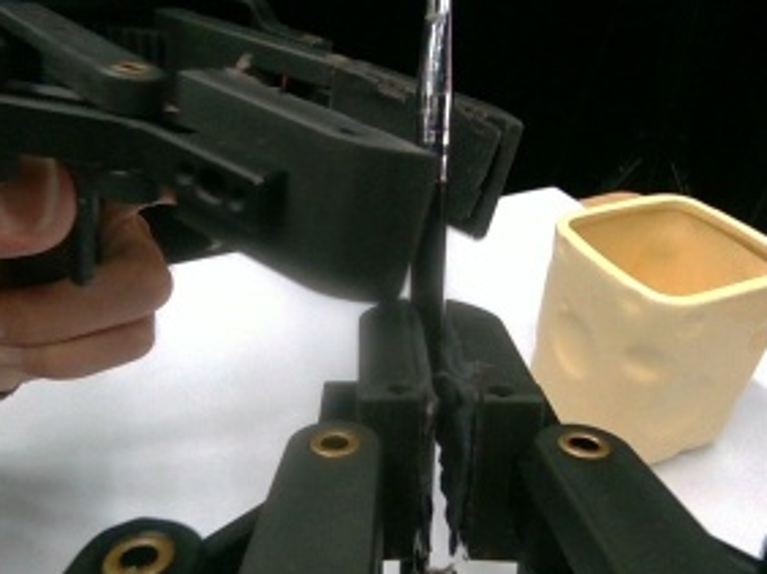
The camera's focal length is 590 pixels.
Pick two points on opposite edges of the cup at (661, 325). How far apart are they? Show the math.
Physical size: about 10.1 cm
Edges: (551, 269), (752, 372)
Apparent size = sqrt((752 - 551)^2 + (372 - 269)^2) = 226 px
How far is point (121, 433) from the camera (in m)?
0.33
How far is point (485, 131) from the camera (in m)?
0.10
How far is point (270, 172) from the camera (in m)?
0.08
